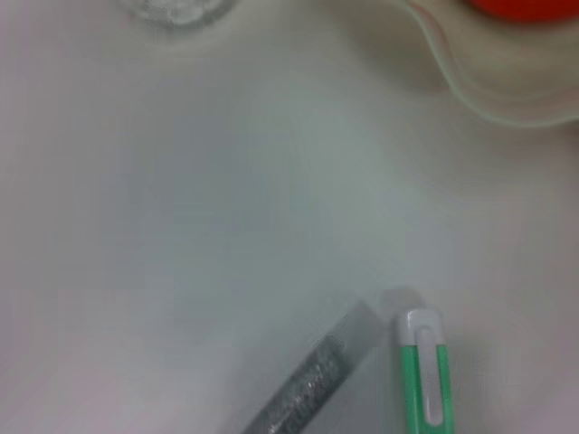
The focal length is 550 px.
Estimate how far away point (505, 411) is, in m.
0.187
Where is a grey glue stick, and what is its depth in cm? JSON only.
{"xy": [311, 390], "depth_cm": 18.0}
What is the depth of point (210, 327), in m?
0.192
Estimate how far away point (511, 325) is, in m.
0.194
